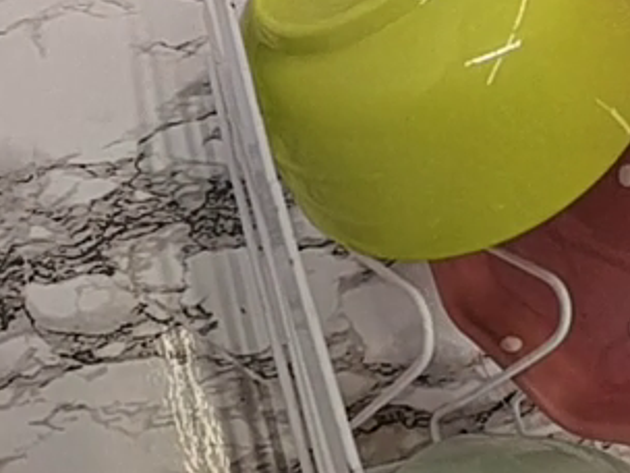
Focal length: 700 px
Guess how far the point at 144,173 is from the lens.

10.5 inches

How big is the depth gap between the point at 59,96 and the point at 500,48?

5.8 inches

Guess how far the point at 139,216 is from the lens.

10.1 inches

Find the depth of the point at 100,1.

12.1 inches

